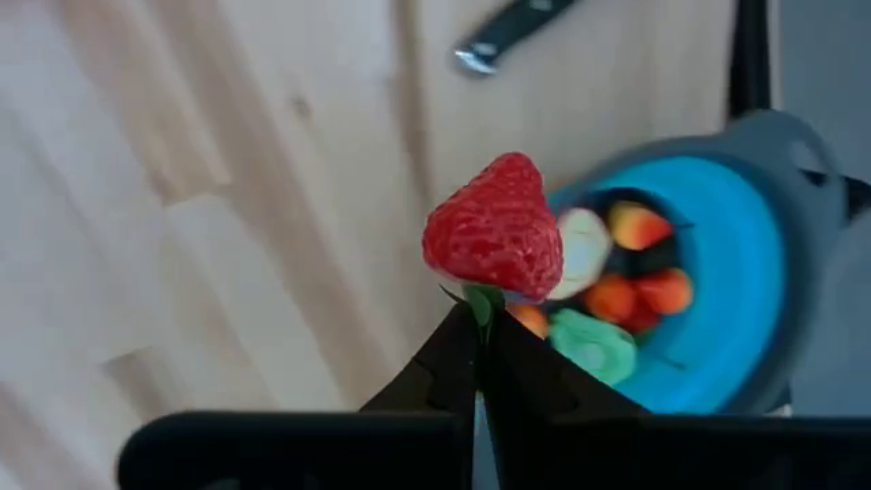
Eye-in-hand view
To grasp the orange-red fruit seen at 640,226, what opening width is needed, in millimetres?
Probably around 34 millimetres.
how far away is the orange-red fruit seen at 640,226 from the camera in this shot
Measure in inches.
The depth is 10.6 inches.
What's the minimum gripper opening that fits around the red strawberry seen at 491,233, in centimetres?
roughly 2.7 centimetres
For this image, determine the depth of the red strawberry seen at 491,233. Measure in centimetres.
9.5 centimetres or so.
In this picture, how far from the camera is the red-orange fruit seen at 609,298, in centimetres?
It's about 28.9 centimetres away.
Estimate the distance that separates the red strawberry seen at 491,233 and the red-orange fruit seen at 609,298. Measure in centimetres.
The distance is about 22.2 centimetres.
